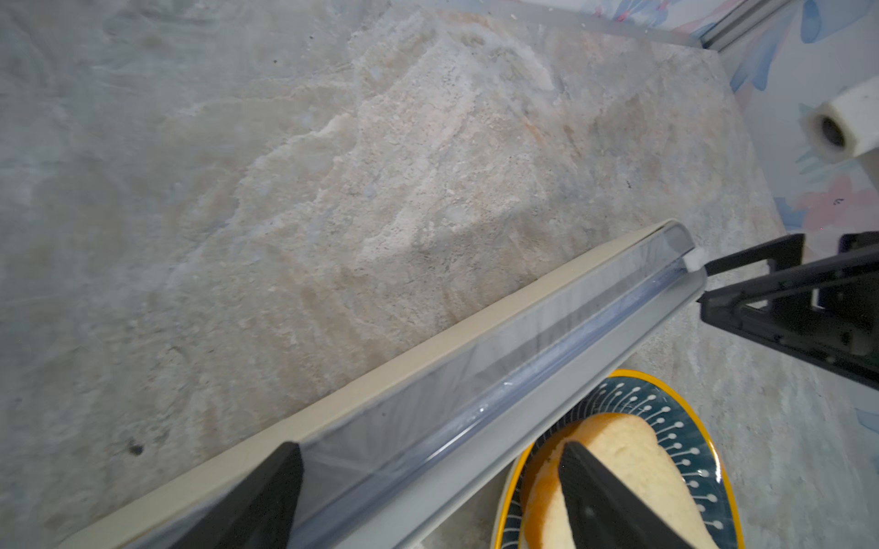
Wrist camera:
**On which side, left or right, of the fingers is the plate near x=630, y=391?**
right

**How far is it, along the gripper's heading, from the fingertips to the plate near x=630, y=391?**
3.5in

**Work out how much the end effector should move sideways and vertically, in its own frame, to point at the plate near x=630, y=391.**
5.2in to the right and 2.6in down

